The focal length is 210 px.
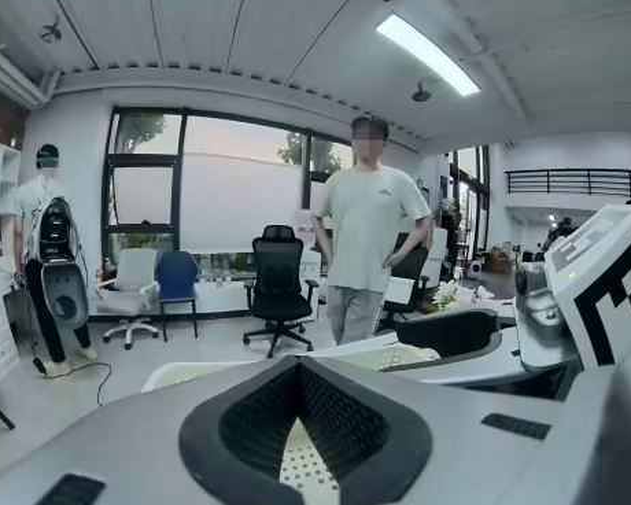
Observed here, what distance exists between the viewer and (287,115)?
96.19 inches

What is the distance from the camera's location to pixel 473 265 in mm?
4225

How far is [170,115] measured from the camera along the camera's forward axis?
1930 millimetres

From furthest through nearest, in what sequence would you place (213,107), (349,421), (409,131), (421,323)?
(409,131)
(213,107)
(421,323)
(349,421)

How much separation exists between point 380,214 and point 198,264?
220.5 centimetres

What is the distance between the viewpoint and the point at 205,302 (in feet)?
6.992

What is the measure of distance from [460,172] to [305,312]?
5.443 m

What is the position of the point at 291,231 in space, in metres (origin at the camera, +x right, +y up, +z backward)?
(-0.239, 0.214, -2.060)

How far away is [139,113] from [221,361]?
295.3 centimetres

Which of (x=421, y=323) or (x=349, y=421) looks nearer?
(x=349, y=421)

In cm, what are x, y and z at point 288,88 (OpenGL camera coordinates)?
(-29.1, 204.9, -218.7)

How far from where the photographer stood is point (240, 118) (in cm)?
232.3

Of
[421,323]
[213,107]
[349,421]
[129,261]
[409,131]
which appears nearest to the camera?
[349,421]

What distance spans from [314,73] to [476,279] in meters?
5.037

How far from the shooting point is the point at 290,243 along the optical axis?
2.050 metres

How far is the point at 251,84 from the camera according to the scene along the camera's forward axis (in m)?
1.981

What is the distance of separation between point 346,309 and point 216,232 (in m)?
1.916

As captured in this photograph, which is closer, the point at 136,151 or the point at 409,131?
the point at 136,151

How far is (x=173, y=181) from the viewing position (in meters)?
2.030

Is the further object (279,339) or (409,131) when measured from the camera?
(409,131)

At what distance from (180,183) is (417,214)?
2439 millimetres

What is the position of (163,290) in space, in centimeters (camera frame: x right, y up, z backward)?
(-153.8, -38.6, -177.9)

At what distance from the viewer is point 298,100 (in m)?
2.274
